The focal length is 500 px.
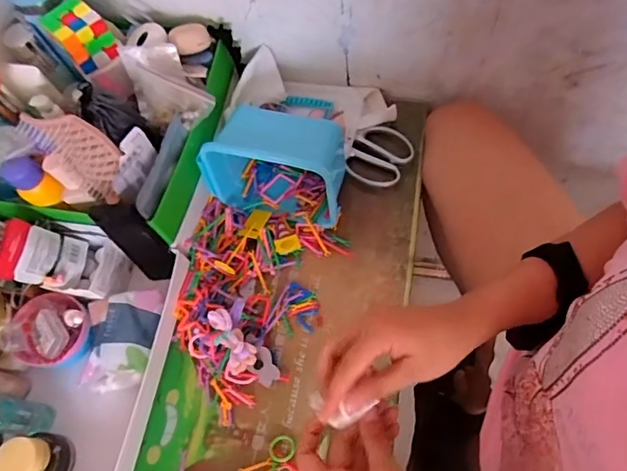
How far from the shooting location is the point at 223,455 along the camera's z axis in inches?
22.89

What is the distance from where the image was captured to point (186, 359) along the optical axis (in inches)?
24.96

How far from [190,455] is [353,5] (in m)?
0.569

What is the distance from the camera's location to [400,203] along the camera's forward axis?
67.9 centimetres

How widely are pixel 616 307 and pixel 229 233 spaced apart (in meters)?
0.519

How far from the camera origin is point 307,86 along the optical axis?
75.5 centimetres

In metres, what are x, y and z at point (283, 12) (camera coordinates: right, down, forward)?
(-0.035, -0.280, 0.654)

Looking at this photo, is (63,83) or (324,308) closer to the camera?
(324,308)

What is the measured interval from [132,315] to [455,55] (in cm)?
52.1

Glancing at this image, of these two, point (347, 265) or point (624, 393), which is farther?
point (347, 265)

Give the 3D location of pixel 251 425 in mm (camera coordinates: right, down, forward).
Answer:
(-71, 225, 593)

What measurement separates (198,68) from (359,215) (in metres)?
0.282

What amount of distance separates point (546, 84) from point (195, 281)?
541mm

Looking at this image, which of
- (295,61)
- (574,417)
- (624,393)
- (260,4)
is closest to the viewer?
(624,393)

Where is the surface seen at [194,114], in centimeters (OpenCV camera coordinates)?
(-14.0, -14.5, 63.1)

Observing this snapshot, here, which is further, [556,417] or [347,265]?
[347,265]

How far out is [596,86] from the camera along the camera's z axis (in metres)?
0.656

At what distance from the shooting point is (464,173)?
0.641m

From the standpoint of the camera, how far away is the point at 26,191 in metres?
0.599

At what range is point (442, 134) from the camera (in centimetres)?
64.5

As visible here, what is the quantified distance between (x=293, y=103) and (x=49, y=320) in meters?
0.418

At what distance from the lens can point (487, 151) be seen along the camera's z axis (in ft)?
2.022

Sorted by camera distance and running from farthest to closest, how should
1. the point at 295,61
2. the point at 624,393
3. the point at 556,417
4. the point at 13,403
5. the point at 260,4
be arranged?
the point at 295,61, the point at 260,4, the point at 13,403, the point at 556,417, the point at 624,393
